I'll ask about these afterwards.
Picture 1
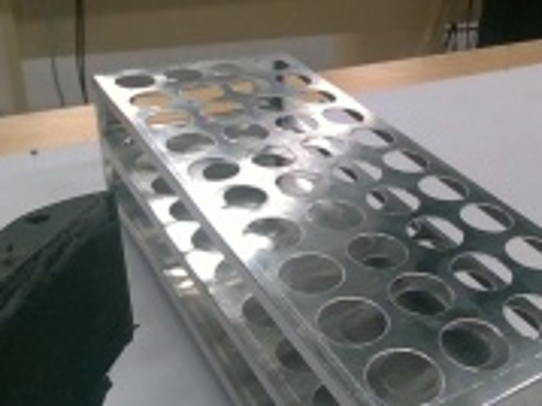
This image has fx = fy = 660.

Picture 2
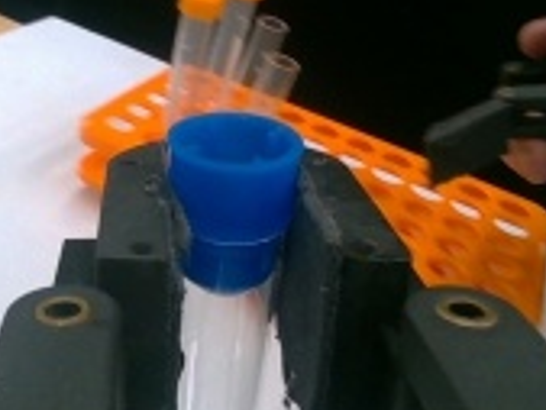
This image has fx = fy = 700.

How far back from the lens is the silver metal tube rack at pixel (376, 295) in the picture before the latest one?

The camera is 18.4 cm from the silver metal tube rack at pixel (376, 295) in the picture before the latest one.

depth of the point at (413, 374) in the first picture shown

15.9 cm from the camera.

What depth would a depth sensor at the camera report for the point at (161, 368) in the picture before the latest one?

27.0 cm from the camera.

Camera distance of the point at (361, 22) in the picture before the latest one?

Depth: 187.4 cm.

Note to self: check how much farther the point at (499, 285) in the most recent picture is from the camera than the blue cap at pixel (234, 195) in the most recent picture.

It's 25.7 cm farther away.

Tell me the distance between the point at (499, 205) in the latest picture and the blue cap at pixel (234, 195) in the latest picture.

Somewhere around 34.5 cm.

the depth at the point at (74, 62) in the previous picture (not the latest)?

Roughly 161.5 cm.

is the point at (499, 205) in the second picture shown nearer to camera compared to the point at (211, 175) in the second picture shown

nope

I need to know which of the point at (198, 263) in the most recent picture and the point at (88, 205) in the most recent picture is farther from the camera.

The more distant is the point at (88, 205) in the most recent picture.

